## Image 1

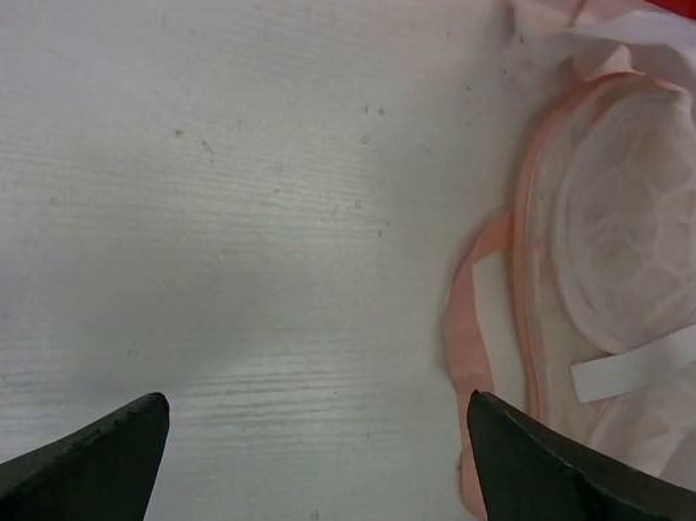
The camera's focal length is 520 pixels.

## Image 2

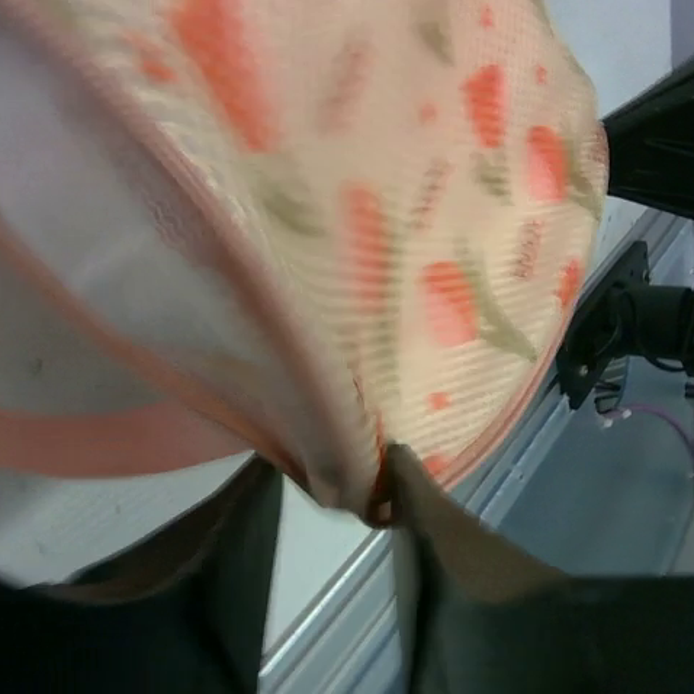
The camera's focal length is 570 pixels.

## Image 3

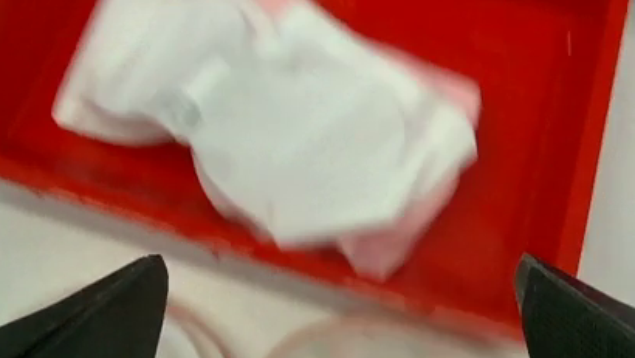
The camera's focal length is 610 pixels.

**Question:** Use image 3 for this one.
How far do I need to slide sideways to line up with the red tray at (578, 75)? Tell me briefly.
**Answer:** About 16.2 centimetres right, I think.

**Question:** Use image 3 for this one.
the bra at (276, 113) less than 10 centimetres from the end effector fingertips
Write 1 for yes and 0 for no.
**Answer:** 0

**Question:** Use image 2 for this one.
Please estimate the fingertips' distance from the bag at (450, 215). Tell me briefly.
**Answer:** The gap is 7.2 centimetres.

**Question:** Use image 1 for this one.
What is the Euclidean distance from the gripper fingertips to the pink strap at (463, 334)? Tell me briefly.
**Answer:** That's about 14.6 centimetres.

